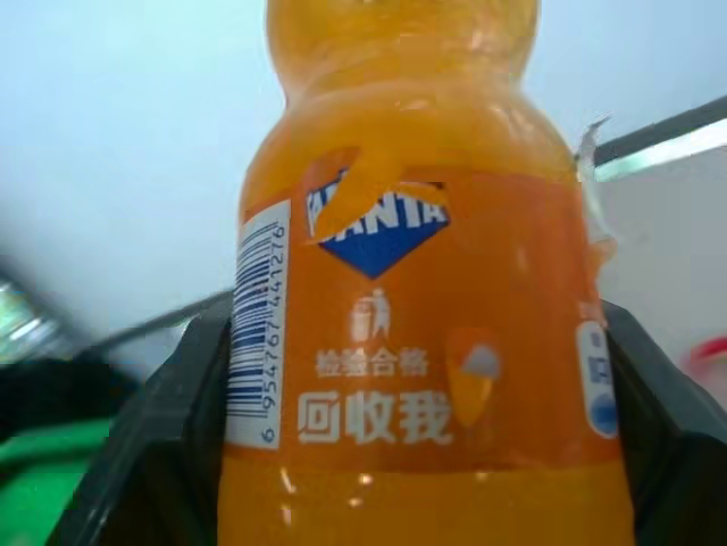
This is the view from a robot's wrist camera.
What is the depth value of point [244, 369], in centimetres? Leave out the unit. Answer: 6.3
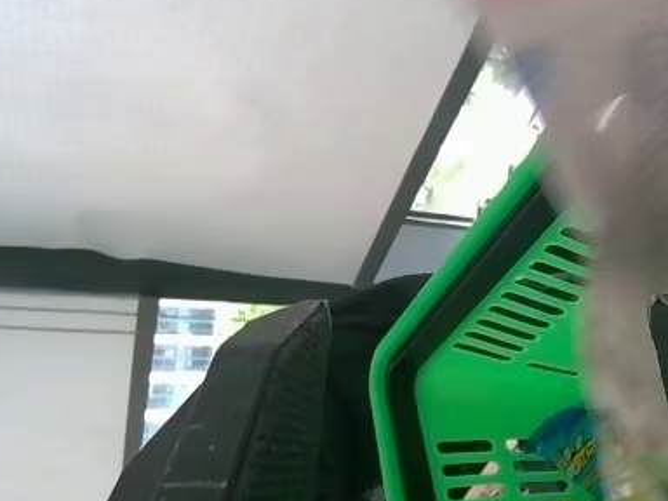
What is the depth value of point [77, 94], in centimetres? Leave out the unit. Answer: 74.6
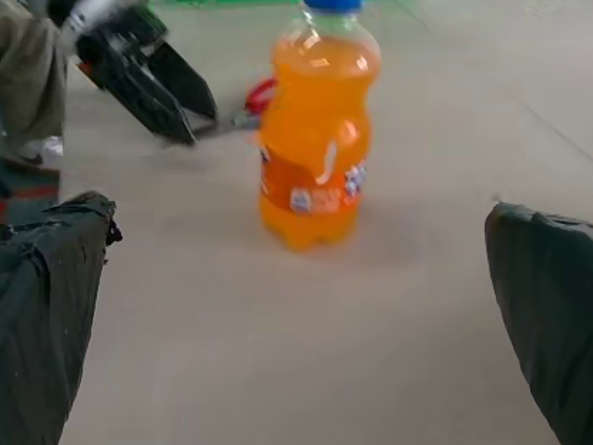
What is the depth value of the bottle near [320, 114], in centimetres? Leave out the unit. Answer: 29.2
